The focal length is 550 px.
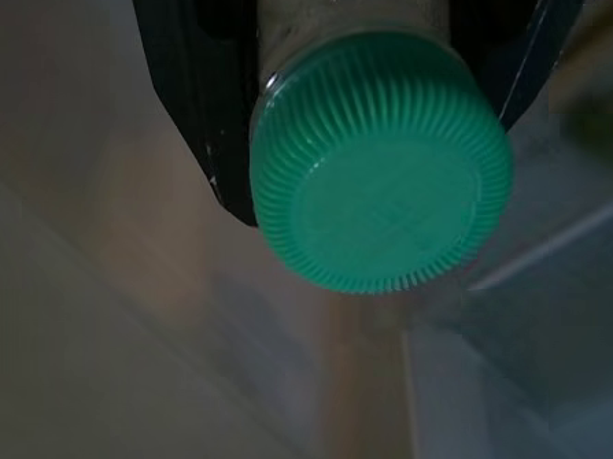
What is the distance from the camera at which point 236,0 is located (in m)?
0.067

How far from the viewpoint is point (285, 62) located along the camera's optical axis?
66 mm

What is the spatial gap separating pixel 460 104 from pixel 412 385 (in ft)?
1.255

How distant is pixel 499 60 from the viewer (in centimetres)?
7.3

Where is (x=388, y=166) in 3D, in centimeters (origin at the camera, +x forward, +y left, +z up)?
(6.3, -0.9, 0.7)

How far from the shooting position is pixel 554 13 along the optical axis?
0.069m

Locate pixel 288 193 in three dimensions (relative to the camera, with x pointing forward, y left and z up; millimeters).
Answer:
(64, 2, 4)

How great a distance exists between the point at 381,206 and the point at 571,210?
539 mm

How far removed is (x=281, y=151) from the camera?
6.2cm

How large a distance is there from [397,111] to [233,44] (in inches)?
0.90

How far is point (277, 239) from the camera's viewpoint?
6.8 cm

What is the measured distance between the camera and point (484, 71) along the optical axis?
0.074 m

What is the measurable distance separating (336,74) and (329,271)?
25 mm

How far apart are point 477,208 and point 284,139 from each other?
0.026m

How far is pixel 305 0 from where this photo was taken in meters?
0.067

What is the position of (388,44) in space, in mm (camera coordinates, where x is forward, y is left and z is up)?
(62, -9, 20)

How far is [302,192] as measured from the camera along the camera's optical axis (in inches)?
2.52

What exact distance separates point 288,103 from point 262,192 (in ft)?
0.035
